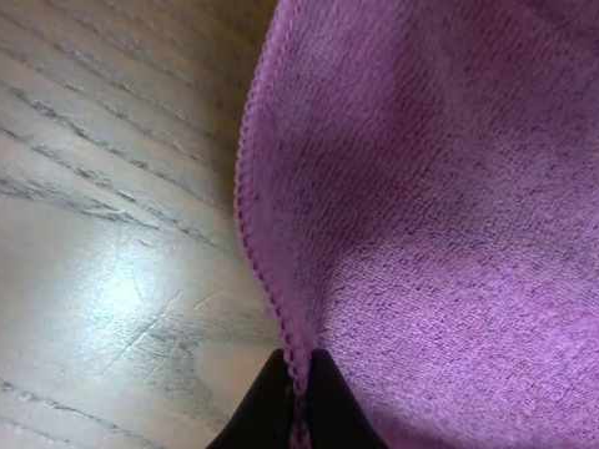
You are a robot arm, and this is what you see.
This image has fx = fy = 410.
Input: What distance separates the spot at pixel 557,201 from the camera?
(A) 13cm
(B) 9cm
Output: A
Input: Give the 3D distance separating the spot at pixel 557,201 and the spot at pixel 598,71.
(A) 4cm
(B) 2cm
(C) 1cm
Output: A
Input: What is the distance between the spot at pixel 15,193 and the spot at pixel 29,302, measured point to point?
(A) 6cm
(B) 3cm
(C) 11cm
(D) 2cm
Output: B
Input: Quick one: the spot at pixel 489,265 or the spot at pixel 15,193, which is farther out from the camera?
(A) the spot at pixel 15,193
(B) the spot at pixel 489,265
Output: B
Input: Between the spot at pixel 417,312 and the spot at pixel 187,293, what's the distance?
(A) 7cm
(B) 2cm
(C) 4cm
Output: A
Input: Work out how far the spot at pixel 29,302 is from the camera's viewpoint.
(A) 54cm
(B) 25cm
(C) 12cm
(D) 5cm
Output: C
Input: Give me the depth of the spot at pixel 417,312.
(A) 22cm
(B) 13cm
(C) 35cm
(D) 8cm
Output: B
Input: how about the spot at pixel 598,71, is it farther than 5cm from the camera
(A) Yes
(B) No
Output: A
